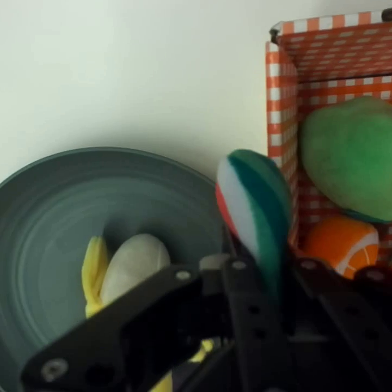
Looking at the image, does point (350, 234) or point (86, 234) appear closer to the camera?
point (350, 234)

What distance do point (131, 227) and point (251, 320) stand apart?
230 millimetres

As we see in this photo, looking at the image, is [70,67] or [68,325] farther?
[68,325]

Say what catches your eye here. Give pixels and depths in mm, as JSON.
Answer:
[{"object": "gray plate", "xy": [43, 218], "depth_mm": 308}, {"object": "box wall", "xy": [276, 109], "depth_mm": 187}, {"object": "plushie", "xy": [255, 191], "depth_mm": 150}]

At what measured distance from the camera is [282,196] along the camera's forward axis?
0.503 feet

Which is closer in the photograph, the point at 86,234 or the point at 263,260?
the point at 263,260

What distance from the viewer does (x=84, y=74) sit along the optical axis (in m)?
0.292

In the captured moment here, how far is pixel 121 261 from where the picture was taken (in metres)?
0.273

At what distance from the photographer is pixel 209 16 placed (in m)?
0.277

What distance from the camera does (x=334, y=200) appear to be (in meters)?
0.257

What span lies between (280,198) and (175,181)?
0.508ft

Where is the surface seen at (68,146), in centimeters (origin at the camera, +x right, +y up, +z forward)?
(-10.0, 3.9, 30.8)

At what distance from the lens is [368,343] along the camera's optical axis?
0.285ft

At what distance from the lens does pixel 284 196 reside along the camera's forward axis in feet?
0.507

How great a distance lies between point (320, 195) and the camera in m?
0.288

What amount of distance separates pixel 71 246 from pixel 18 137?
0.319 ft

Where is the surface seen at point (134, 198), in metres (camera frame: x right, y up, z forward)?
(-0.048, -0.001, 0.308)

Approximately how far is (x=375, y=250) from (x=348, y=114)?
8.9 centimetres
